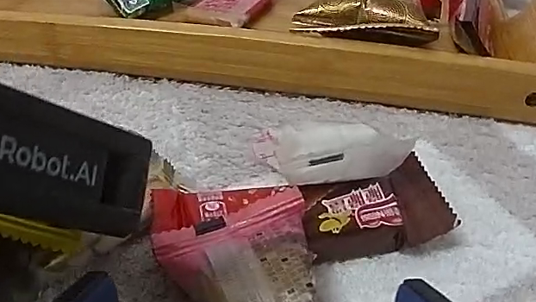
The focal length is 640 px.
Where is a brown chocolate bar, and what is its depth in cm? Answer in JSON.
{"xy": [388, 212], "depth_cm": 20.1}
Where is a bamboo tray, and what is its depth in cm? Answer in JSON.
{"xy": [283, 60], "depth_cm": 28.2}
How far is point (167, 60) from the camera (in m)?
0.295
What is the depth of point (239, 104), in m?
0.284
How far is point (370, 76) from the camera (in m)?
0.276
